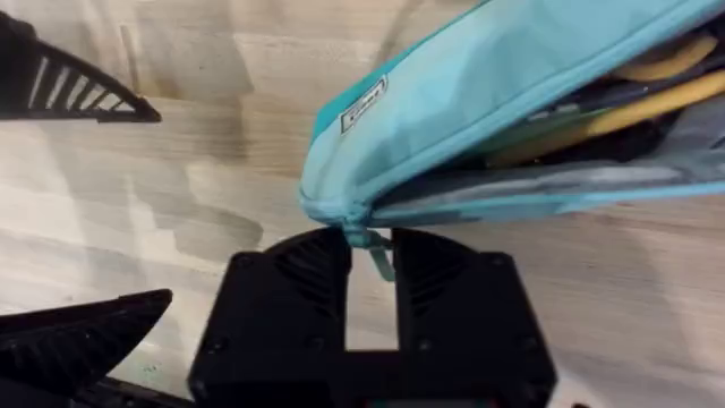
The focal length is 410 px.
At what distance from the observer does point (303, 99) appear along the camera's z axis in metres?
0.264

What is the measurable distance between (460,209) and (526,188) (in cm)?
3.2

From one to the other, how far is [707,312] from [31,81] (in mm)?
363

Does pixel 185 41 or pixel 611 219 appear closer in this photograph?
pixel 611 219

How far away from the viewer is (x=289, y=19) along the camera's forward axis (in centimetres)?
24.9

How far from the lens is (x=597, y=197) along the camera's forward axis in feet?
0.508

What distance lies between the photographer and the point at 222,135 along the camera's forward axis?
288mm

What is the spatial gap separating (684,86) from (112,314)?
29.0 centimetres

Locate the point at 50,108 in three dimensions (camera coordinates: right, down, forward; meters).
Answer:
(-0.131, -0.037, 0.171)

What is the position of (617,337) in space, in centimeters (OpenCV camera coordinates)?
(16.1, 9.0, 26.6)

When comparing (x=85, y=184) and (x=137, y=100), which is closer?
(x=137, y=100)

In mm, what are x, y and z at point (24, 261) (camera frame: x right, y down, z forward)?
(-320, 59, 385)

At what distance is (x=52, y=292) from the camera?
15.38 inches

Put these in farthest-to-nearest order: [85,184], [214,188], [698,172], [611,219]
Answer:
[85,184] → [214,188] → [611,219] → [698,172]

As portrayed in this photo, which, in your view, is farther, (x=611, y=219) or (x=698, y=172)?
(x=611, y=219)

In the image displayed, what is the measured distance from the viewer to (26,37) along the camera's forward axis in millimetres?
156

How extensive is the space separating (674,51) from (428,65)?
0.340ft

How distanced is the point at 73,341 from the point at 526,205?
0.713 ft

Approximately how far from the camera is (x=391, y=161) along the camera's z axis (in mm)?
189

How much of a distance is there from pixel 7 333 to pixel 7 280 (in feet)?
0.933

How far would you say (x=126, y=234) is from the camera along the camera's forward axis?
34.1cm

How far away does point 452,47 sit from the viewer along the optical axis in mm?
199

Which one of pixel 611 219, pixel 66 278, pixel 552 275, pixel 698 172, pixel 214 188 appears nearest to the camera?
pixel 698 172
